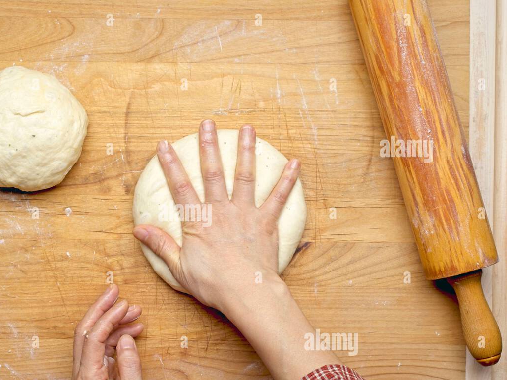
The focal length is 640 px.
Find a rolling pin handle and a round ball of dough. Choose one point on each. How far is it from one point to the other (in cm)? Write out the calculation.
Rolling pin handle: pixel (477, 318), depth ≈ 62.3 cm
Round ball of dough: pixel (191, 163), depth ≈ 63.1 cm
Offset in the image plane ≈ 31.9 cm
Depth offset = 63.1 - 62.3 = 0.8 cm
Distance = √(offset in the image plane² + depth offset²) = √(31.9² + 0.8²) = 31.9 cm
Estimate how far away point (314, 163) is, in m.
0.667
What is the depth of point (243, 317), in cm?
60.2
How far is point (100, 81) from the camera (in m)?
0.664
